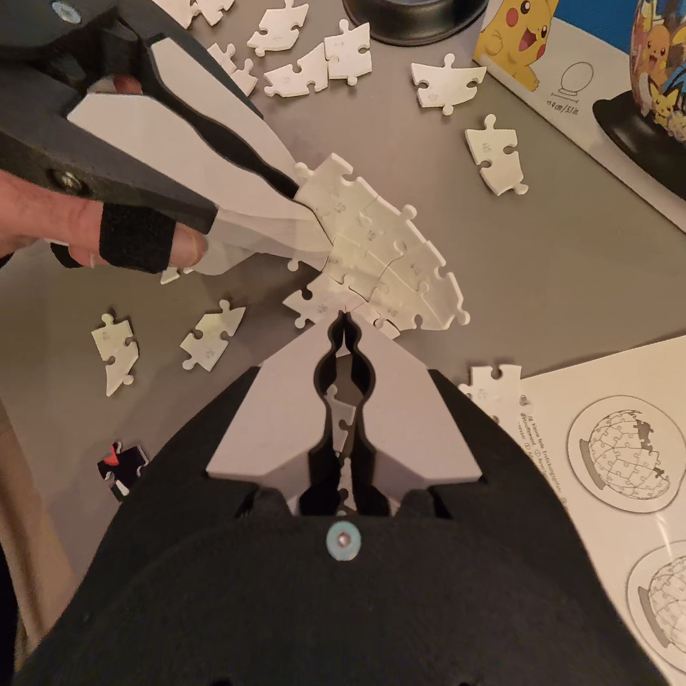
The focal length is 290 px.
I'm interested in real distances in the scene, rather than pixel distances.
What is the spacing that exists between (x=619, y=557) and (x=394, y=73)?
0.896 ft

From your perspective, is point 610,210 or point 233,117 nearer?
point 233,117

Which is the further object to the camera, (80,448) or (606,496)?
(80,448)

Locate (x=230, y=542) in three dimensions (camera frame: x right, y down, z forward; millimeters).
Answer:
(-19, 34, 49)

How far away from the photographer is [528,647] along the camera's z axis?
1.54 inches

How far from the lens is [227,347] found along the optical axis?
0.535 feet

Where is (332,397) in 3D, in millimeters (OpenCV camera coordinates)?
(-6, 29, 151)

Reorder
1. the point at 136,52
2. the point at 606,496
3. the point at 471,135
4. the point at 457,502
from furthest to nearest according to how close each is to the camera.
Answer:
the point at 471,135 → the point at 606,496 → the point at 136,52 → the point at 457,502

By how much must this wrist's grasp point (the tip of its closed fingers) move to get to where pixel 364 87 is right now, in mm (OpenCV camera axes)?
(12, -136, 17)

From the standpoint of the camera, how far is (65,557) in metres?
0.162

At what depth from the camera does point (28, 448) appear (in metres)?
0.171

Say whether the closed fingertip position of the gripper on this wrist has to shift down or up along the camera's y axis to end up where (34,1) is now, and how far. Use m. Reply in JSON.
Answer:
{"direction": "up", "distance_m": 0.077}

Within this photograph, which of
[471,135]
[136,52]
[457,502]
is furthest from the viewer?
[471,135]

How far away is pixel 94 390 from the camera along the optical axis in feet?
0.557

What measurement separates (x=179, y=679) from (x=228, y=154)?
14.7 cm

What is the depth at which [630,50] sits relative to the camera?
11.1cm

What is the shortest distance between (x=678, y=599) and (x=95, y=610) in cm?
21.1

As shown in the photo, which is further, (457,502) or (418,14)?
(418,14)

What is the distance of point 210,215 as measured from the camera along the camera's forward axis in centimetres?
9.8

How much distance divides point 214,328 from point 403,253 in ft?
0.366

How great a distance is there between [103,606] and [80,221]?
0.356 feet

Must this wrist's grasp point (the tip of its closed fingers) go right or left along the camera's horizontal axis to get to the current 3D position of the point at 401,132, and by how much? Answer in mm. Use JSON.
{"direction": "right", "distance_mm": 33}

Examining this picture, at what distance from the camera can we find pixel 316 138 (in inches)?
6.69

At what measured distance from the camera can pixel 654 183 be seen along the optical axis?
135 mm

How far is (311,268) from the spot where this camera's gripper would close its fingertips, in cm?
3.4

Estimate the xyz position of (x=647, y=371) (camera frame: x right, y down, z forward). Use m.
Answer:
(0.143, 0.013, 0.135)

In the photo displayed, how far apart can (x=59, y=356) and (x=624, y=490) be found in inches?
12.17
